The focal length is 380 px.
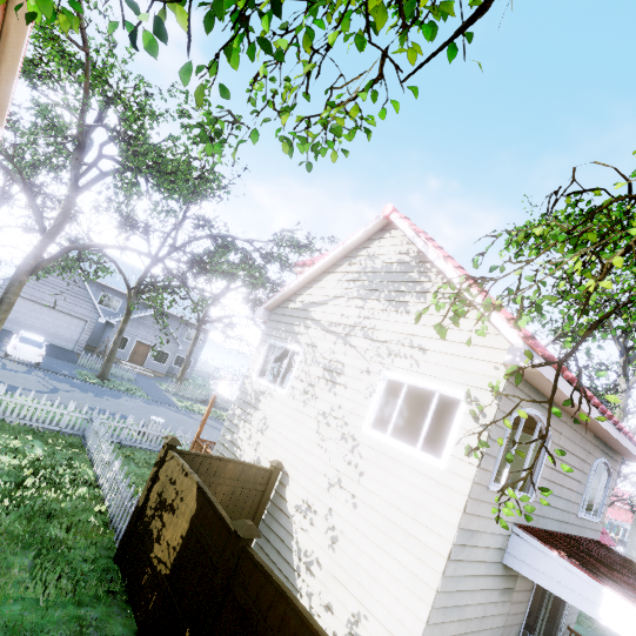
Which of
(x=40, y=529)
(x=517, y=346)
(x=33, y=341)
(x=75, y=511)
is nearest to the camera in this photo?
(x=517, y=346)

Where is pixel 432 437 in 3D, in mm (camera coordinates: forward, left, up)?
(10062, -3035, -3225)

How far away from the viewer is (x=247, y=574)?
14.6 feet

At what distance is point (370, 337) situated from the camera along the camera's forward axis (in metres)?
8.92

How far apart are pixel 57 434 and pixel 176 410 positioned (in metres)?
13.0

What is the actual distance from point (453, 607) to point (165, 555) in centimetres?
481

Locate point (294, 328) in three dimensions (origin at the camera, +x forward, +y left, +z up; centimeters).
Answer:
(1134, 73, -34)

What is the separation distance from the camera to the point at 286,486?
888 cm

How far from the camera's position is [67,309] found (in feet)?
86.7

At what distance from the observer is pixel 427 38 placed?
3.56m

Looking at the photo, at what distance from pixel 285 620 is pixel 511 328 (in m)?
5.29

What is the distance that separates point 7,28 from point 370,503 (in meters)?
9.82

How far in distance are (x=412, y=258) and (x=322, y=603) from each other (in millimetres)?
7478

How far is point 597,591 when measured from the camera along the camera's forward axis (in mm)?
5961

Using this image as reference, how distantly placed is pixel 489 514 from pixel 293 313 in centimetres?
734

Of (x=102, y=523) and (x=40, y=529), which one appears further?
(x=102, y=523)

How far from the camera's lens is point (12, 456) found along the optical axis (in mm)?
9261

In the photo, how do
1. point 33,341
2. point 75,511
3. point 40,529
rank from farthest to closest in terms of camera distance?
point 33,341, point 75,511, point 40,529

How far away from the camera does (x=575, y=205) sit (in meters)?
5.27

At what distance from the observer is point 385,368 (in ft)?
27.1

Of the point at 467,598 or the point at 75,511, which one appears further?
the point at 75,511

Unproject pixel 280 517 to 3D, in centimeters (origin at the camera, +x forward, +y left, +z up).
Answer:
(860, 89, -470)

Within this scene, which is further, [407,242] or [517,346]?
[407,242]
